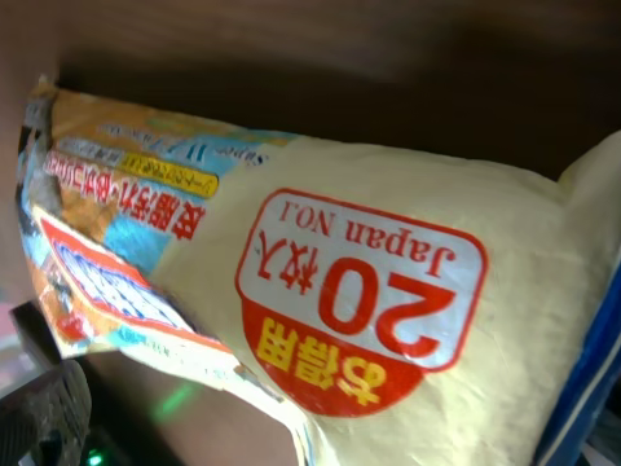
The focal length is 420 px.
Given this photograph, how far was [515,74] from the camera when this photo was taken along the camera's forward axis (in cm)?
7.5

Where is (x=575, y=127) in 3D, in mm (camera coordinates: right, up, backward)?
(44, 18, -72)

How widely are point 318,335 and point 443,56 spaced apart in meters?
0.057

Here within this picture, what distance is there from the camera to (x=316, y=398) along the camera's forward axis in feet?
0.225

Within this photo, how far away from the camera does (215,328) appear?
3.04 inches

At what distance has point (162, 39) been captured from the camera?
12.8 centimetres

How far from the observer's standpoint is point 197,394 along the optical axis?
0.715 feet

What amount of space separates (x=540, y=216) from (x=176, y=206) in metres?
0.067

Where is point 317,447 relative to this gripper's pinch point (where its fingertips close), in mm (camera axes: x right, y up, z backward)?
(8, -3, 22)

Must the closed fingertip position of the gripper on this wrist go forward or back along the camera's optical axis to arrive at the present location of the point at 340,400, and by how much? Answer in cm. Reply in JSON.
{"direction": "back", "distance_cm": 2.8}

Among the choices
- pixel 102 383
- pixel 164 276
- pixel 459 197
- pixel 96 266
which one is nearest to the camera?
pixel 459 197

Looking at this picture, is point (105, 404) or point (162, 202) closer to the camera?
point (162, 202)

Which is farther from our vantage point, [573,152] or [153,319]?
[153,319]

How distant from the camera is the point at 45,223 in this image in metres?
0.124

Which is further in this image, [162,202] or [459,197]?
[162,202]

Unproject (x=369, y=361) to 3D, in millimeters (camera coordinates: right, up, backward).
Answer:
(9, -19, -64)

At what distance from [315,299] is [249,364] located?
18 mm

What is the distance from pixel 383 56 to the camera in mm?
88

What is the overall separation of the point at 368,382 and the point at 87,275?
0.293 feet

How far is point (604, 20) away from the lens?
0.065 m

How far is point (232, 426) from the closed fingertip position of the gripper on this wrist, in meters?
0.132

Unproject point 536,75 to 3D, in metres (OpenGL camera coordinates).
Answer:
(0.038, 0.027, -0.073)

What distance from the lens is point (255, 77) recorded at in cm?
11.1

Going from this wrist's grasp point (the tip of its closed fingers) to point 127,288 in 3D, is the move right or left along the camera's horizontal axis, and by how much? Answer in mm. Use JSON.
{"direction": "left", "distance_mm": 38}

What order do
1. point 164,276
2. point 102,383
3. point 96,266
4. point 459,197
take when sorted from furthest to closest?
point 102,383
point 96,266
point 164,276
point 459,197

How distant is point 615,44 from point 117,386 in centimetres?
34.8

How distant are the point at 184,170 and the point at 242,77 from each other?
0.125ft
